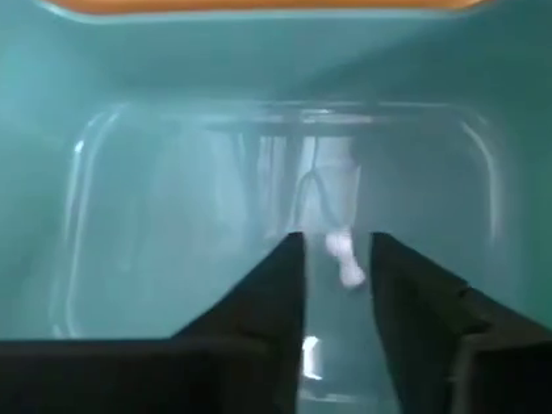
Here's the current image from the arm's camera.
Measure the gap from the fingertips to the teal tray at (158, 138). Measure in inches. Just the number.
4.3
